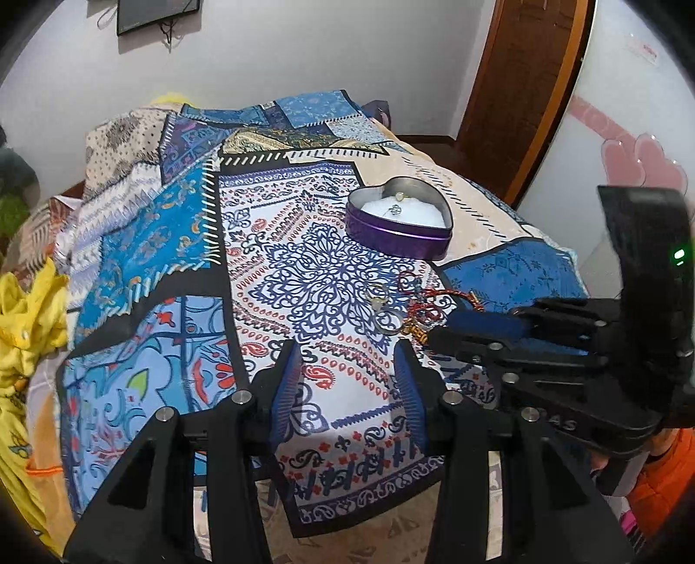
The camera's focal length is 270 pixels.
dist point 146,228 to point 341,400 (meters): 0.23
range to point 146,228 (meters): 0.20
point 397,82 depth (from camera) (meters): 1.37
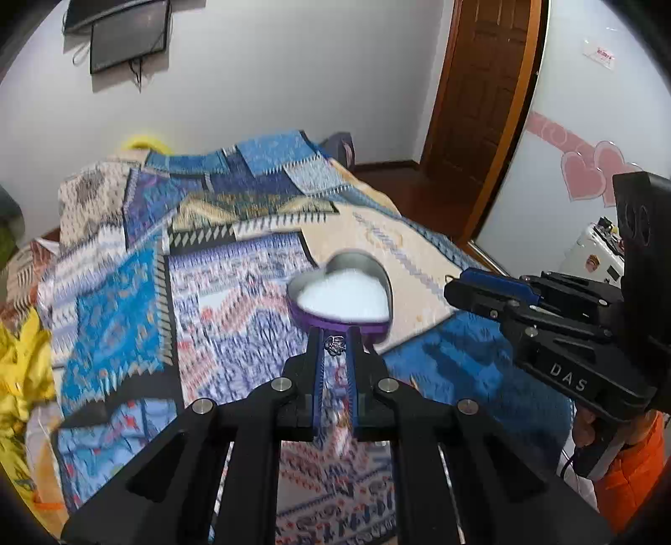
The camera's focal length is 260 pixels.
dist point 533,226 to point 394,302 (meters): 1.05
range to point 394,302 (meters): 0.26
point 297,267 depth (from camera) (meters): 0.30
